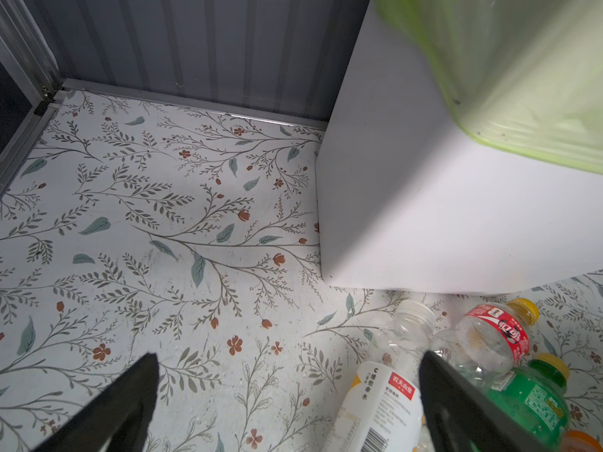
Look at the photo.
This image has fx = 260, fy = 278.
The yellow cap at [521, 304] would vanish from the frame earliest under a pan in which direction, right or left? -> Left
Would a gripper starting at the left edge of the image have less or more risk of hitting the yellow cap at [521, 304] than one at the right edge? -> Less
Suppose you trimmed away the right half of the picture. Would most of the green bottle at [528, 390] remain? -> No
